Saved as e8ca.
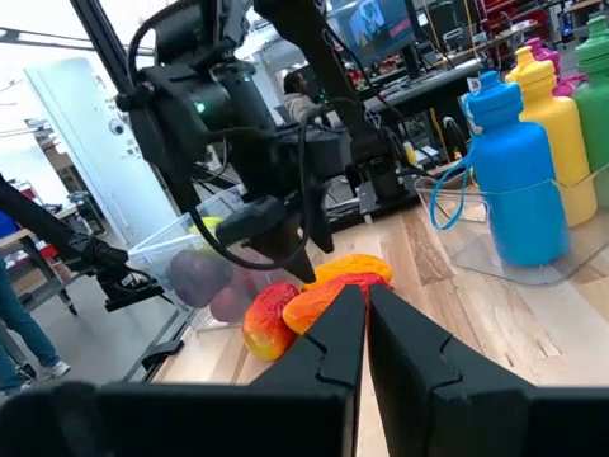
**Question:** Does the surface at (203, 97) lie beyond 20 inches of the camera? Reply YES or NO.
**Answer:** NO

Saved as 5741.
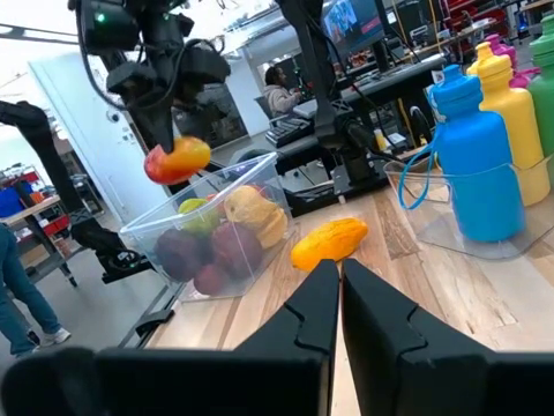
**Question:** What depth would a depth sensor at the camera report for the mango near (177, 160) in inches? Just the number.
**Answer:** 20.4

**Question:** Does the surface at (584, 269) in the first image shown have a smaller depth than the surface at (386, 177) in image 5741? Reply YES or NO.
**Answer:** YES

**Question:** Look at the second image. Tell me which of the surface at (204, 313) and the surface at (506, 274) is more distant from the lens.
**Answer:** surface at (204, 313)

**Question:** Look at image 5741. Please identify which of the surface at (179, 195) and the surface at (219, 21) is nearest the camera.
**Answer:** surface at (179, 195)

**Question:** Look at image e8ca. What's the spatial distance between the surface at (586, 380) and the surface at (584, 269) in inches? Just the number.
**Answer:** 5.8

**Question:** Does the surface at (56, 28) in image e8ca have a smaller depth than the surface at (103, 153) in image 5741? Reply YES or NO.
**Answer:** YES

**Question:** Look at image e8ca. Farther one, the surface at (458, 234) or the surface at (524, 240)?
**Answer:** surface at (458, 234)

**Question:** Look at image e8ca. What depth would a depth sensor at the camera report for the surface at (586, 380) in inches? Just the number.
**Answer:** 10.6

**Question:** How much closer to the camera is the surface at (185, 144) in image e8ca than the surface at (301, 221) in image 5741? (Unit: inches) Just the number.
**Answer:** 16.5

